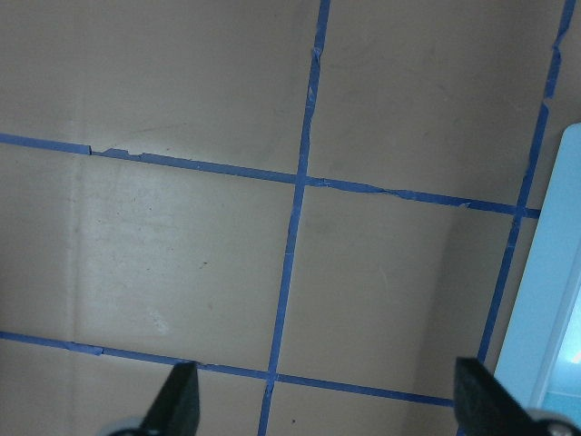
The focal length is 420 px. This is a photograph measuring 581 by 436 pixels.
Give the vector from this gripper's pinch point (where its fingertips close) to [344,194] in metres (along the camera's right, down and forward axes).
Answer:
(0.045, -0.083, 0.298)

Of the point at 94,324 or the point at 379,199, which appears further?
the point at 94,324

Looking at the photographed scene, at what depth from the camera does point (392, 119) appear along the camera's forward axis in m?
0.440

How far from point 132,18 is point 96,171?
16.5cm

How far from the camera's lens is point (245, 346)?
501 millimetres

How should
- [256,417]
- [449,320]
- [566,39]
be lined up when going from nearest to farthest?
[566,39] < [449,320] < [256,417]

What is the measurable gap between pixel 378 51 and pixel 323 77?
6.0 centimetres

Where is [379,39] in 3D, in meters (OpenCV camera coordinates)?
(0.087, -0.179, 0.424)

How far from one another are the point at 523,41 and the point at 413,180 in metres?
0.172

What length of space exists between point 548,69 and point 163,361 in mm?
532

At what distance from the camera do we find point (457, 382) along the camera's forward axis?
0.142 m

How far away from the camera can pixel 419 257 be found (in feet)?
1.538

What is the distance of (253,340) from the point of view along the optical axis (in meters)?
0.499

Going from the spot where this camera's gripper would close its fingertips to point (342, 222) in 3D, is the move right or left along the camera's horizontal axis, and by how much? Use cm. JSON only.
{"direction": "right", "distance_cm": 4.4}

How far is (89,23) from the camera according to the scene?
43.5 cm

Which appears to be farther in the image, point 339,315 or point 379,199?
point 339,315

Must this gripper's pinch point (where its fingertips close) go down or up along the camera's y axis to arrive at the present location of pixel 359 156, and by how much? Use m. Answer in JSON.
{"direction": "up", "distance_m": 0.123}

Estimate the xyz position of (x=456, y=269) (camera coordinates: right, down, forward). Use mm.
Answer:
(182, 57, 470)

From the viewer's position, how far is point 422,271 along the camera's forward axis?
47.2cm

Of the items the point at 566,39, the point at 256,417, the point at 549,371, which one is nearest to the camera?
the point at 549,371

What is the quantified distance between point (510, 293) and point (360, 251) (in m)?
0.175

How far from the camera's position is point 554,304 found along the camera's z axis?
0.397 m

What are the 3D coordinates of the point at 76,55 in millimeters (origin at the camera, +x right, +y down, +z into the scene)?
(-227, -170, 442)

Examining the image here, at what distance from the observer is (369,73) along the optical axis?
431 mm

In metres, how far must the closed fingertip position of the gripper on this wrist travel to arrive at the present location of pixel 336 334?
0.344

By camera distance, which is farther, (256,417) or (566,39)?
(256,417)

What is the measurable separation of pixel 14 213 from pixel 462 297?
1.700ft
